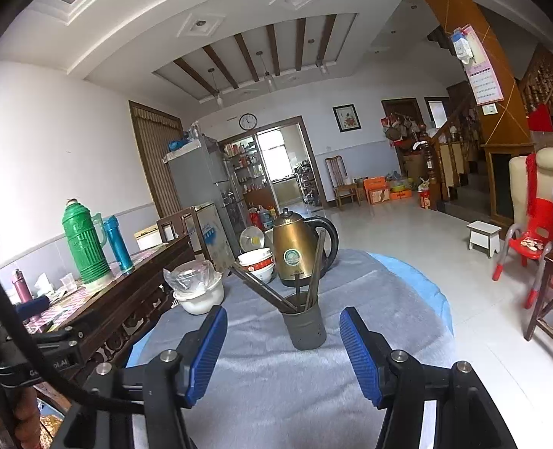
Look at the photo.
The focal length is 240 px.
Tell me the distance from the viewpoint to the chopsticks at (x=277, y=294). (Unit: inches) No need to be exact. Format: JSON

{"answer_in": 18}

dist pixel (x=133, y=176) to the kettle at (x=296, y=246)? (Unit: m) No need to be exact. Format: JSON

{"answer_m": 2.40}

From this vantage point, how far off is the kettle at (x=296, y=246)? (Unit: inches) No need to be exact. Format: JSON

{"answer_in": 27}

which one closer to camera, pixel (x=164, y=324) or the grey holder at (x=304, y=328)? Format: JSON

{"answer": "grey holder at (x=304, y=328)"}

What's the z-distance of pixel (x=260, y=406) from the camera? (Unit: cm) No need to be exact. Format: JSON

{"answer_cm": 31}

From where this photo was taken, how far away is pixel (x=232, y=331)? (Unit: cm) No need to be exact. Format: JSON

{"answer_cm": 56}

